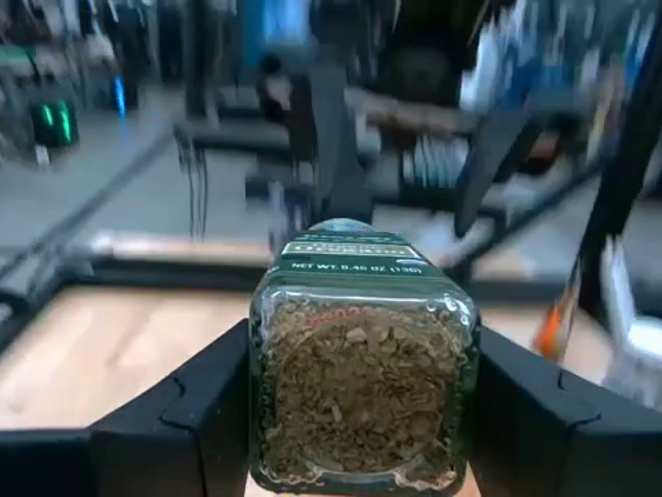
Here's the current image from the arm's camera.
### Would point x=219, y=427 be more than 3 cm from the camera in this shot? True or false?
true

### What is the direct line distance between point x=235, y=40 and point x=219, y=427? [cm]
100.5 cm

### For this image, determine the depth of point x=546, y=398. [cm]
6.6 cm

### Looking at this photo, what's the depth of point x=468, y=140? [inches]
10.3 in

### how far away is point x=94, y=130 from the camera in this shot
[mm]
5042 mm

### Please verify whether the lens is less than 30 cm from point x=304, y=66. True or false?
true

